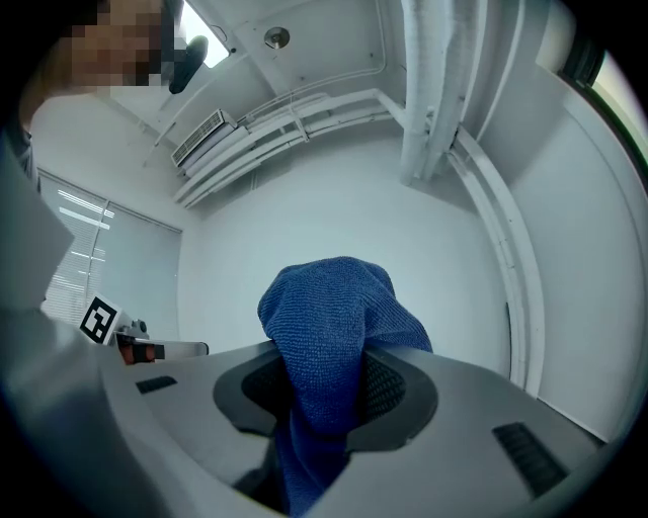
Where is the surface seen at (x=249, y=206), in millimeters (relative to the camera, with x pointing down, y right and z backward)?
(-611, -900, -1662)

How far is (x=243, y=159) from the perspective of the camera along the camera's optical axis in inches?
54.04

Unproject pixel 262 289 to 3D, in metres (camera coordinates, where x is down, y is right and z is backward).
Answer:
(0.296, -0.583, -1.351)

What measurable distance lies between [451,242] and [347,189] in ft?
3.188

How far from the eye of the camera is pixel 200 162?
4.227 ft

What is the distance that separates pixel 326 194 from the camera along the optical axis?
137.5 cm

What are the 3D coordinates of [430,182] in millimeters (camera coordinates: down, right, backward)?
(-663, 924, -1104)

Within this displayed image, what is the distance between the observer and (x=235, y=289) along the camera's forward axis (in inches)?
57.32

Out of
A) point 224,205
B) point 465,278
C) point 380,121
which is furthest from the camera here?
point 224,205

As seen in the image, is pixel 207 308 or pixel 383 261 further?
pixel 207 308

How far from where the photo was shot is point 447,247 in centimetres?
97.4

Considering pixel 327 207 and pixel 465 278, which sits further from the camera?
pixel 327 207

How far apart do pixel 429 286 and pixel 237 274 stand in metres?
1.760

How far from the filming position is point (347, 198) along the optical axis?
1.299 meters

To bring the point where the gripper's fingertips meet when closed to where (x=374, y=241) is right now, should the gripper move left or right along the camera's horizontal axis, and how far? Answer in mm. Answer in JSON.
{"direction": "right", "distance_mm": 387}

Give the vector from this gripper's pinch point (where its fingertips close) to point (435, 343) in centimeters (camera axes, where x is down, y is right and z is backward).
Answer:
(55.1, 78.8, -75.3)

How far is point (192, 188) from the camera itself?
1.554m

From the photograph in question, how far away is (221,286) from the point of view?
1531mm

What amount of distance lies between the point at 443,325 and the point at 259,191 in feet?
7.263

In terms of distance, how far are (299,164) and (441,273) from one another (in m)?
1.767

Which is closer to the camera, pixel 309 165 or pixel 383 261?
pixel 383 261

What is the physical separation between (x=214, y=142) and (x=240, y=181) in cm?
69.3

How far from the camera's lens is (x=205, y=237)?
1.841 metres

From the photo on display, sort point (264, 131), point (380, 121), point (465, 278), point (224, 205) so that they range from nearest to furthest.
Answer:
point (465, 278), point (264, 131), point (380, 121), point (224, 205)

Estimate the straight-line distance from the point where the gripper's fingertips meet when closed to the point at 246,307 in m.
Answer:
1.537

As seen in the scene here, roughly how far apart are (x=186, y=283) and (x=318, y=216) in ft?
6.160

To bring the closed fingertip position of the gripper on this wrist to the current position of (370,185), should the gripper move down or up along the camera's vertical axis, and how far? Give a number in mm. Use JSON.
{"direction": "up", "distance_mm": 703}
